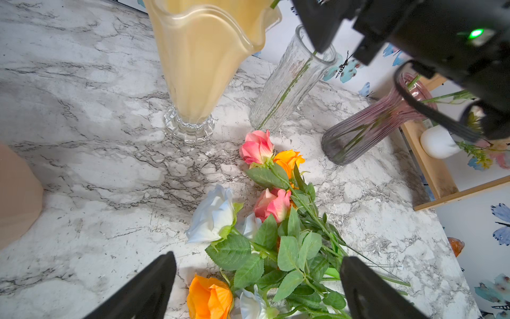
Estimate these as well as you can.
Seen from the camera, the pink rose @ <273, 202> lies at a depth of 27.0 cm.
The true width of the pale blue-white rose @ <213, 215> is 4.6 cm.
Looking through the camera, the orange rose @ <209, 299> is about 21.8 cm away.
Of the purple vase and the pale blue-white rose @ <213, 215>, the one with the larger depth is the purple vase.
